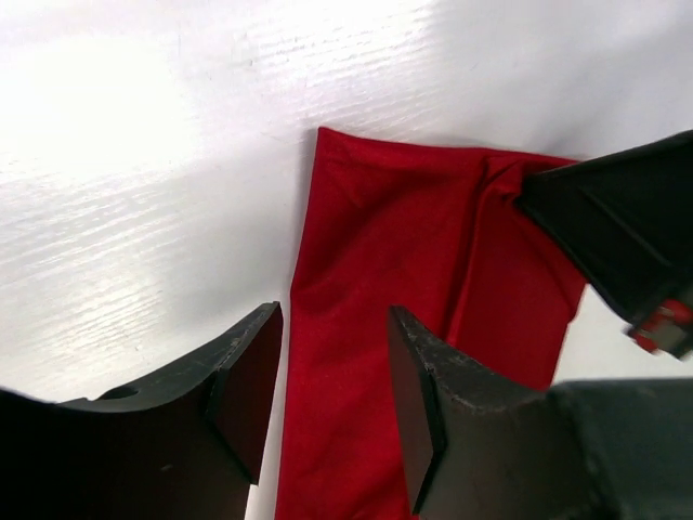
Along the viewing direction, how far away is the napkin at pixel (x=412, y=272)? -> 202 millimeters.
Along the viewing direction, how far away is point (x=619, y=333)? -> 261 millimeters.
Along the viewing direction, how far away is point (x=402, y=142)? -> 177 millimeters.
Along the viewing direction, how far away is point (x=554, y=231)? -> 181 millimeters.
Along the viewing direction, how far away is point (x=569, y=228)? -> 173 millimeters.
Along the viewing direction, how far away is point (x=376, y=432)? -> 223 millimeters.
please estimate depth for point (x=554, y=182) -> 178 millimeters.
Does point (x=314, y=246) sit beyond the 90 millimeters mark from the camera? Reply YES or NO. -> YES.
